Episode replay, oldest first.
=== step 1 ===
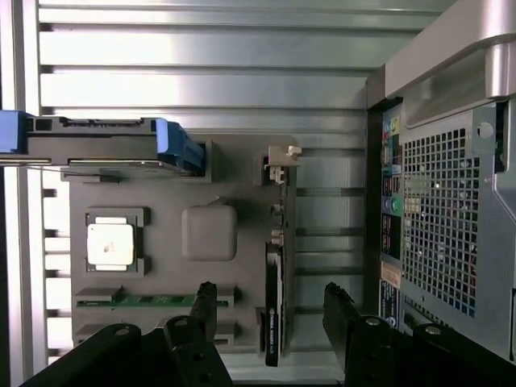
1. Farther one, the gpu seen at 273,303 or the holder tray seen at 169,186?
the holder tray
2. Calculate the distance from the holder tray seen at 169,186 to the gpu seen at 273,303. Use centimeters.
approximately 14.8 centimeters
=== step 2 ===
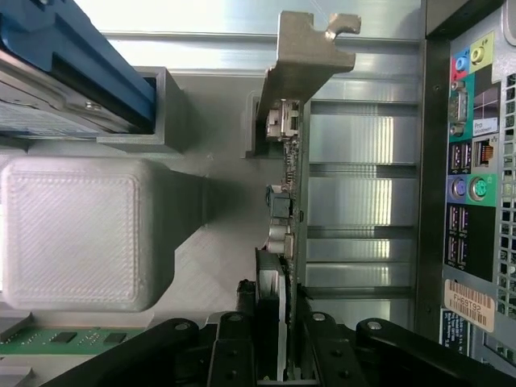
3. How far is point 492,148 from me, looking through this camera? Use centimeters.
approximately 15.2 centimeters
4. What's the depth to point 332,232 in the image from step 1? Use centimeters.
approximately 32.0 centimeters
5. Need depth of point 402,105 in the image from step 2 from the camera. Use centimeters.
approximately 20.3 centimeters
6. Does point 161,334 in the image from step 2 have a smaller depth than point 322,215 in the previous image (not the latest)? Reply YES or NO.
YES
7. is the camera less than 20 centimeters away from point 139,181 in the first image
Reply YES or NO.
NO
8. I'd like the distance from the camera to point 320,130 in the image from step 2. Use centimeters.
approximately 20.2 centimeters
